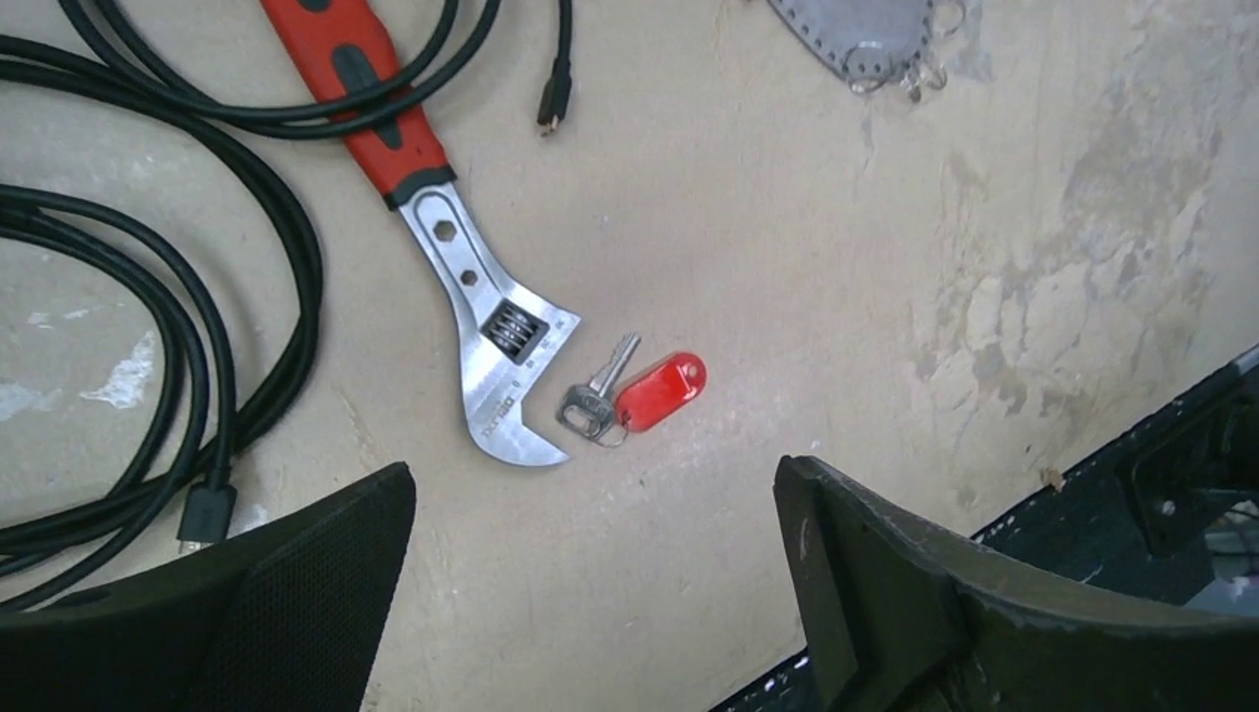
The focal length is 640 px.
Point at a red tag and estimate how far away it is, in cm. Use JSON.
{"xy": [667, 386], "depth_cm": 29.4}
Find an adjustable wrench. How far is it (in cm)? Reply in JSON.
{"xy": [334, 36], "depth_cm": 23.4}
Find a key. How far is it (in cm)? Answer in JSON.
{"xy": [588, 411], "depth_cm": 28.5}
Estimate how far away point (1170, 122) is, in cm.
40.1
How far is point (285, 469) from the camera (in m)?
0.248
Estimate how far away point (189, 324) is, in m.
0.224
